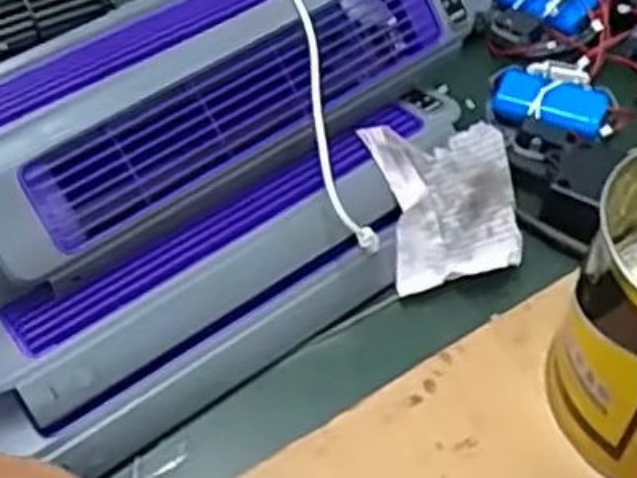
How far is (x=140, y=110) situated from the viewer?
0.45 m

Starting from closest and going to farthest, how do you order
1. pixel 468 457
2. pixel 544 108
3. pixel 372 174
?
pixel 468 457 < pixel 372 174 < pixel 544 108

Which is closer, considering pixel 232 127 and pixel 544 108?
pixel 232 127

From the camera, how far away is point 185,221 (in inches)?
18.47

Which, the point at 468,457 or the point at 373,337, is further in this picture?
the point at 373,337

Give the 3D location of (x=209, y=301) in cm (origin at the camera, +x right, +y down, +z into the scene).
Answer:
(-5.4, 3.1, 46.6)

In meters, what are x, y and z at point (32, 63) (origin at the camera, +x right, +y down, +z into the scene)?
(-0.158, -0.097, 0.513)

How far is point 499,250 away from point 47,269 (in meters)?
0.24

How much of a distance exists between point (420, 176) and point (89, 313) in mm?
187

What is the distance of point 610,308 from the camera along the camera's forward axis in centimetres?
42.5

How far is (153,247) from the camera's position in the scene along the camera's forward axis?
46.4 centimetres

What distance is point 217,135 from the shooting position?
47.5 centimetres

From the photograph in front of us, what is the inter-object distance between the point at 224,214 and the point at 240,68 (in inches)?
2.98

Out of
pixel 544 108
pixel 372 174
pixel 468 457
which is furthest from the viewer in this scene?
pixel 544 108

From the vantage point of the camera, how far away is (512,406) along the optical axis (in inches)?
18.38

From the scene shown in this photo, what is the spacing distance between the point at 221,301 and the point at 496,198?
160mm

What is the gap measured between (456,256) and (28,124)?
23.6 cm

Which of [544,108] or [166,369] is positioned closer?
[166,369]

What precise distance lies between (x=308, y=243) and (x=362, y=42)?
4.61 inches

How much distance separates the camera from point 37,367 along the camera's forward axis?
43.5 centimetres

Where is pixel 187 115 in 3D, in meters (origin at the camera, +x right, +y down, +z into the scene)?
(-0.066, -0.062, 0.466)

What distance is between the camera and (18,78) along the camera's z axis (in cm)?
50.7

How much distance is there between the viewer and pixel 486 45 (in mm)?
647
